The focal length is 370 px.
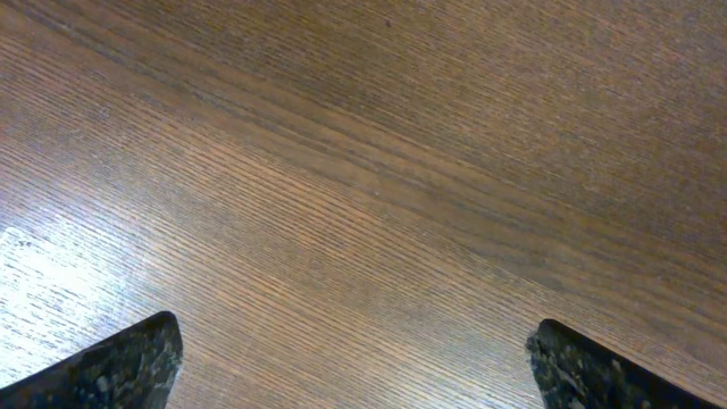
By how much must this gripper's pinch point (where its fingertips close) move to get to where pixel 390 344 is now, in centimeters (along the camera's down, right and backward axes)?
(3.1, 1.3, -7.7)

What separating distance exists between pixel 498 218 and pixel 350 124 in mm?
80

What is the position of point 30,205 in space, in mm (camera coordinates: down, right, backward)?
(0, -159, -174)

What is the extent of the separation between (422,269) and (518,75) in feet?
0.323

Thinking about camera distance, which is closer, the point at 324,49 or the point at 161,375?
the point at 161,375

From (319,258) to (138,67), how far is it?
0.123m

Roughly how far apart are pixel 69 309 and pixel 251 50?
151 millimetres

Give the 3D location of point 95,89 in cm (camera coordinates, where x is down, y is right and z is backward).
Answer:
(-5.4, -12.6, -17.1)

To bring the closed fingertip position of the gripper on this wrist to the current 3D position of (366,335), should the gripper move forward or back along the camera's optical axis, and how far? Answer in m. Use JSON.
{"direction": "forward", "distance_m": 0.077}

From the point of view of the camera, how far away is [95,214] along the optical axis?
0.173m

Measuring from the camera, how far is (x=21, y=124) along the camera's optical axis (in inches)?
6.78

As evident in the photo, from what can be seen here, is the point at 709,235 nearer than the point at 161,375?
No

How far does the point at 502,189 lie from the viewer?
0.551 feet

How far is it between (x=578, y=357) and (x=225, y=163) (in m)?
0.153

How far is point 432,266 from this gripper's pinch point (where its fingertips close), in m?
0.081

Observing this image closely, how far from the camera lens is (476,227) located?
0.554 ft

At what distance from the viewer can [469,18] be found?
0.543 ft

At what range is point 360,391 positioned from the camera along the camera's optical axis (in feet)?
0.568

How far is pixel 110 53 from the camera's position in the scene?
6.70 inches

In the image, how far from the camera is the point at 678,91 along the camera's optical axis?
0.164m

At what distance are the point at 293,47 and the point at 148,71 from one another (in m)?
0.069

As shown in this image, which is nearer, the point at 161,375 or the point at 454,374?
the point at 161,375

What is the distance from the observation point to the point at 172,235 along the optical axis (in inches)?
6.79

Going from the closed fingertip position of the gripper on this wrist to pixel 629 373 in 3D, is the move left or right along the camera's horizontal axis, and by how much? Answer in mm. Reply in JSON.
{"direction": "right", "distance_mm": 50}

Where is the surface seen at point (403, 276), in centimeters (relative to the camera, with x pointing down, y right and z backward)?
(3.3, 1.8, -17.0)
